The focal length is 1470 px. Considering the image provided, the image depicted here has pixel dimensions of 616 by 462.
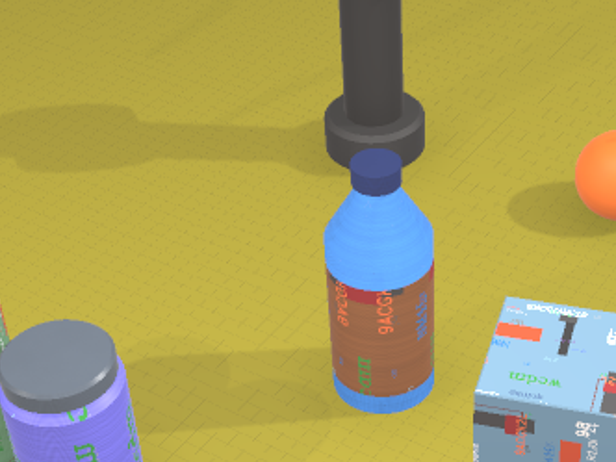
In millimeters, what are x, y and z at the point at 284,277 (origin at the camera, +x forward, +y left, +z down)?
(1041, 16, 33)

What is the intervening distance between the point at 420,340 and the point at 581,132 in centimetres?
33.3

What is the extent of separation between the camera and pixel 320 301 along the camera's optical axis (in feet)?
3.34

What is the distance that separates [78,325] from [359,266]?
165 millimetres

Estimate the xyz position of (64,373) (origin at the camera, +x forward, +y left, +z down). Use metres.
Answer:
(0.818, 0.135, 0.079)

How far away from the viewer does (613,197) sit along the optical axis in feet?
3.39

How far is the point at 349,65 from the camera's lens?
1099mm

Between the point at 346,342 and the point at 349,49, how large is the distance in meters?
0.28

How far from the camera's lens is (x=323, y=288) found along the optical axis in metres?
1.03

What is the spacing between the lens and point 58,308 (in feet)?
3.38

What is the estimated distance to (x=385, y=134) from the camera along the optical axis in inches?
43.82

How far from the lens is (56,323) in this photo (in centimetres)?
85.3

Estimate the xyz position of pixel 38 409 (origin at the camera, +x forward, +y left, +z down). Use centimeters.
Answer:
(81.1, 14.8, 9.8)

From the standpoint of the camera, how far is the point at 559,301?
100.2 centimetres

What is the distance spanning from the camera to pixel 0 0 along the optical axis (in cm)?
138.6
